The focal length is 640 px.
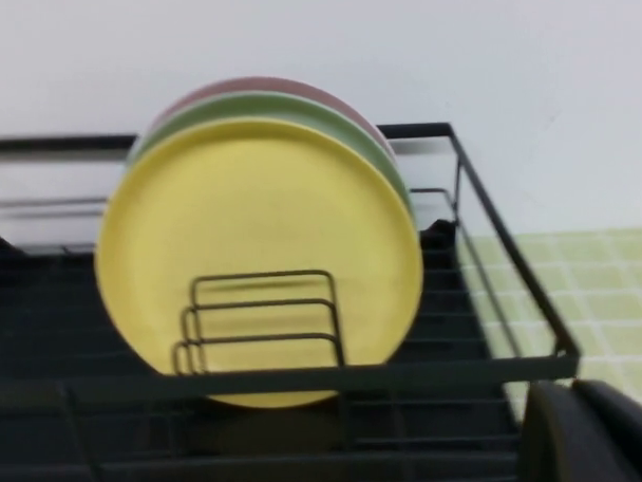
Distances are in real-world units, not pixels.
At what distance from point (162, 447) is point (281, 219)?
0.178 meters

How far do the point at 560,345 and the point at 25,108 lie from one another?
46.7 cm

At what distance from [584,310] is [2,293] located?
0.527m

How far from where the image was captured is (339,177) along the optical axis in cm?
37.8

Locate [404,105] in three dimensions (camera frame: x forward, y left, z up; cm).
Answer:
(58.7, -7.6, 12.3)

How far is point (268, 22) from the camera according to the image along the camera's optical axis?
0.524 metres

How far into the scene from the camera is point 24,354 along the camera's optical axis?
0.513 m

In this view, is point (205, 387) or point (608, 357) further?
point (608, 357)

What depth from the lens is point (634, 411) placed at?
101mm

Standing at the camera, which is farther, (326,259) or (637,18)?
(637,18)

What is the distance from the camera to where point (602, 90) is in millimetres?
597

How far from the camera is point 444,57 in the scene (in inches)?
22.16

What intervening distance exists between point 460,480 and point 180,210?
24.0 centimetres

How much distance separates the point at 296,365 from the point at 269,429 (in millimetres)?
48

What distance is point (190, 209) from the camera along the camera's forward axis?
388 millimetres

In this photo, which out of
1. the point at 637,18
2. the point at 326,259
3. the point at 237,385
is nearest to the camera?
the point at 237,385

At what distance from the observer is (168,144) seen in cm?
34.0

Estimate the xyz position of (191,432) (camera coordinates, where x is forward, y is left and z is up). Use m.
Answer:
(0.443, 0.090, -0.133)

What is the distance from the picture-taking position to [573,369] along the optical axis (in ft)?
0.972

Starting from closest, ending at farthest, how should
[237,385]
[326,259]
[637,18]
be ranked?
[237,385], [326,259], [637,18]

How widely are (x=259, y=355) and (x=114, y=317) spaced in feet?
0.335

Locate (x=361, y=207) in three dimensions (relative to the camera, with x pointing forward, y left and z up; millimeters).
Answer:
(393, -25, 20)

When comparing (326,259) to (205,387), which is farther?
(326,259)
